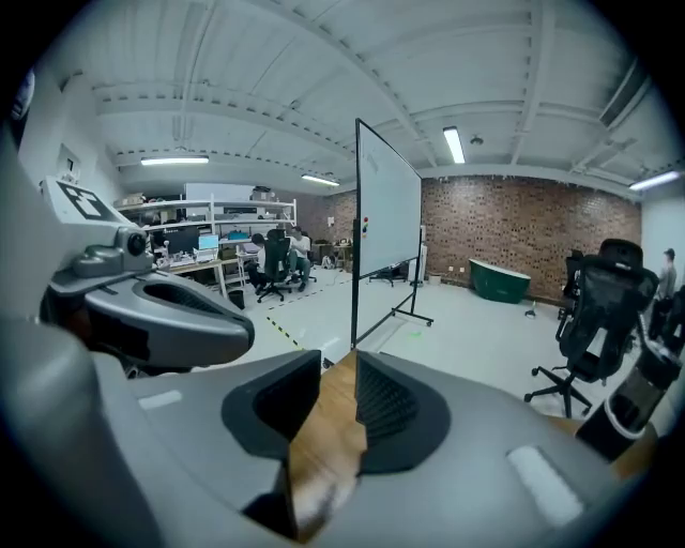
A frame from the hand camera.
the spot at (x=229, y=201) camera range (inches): 110.4
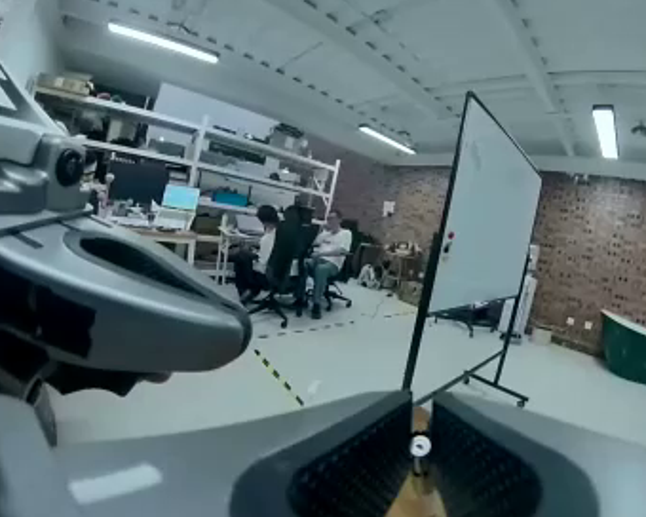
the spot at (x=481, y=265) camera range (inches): 48.3
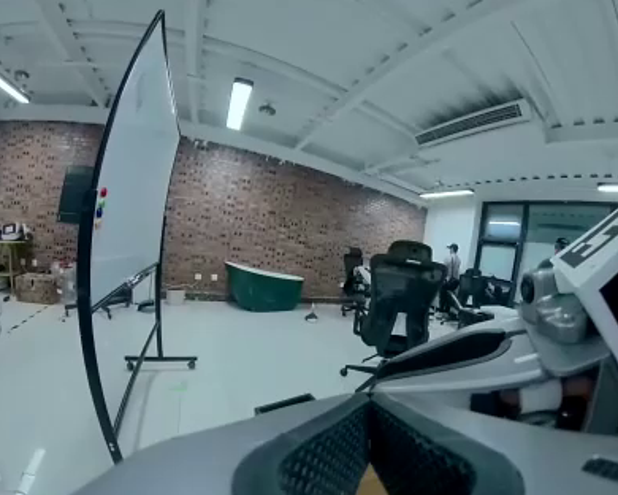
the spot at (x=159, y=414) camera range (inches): 46.6
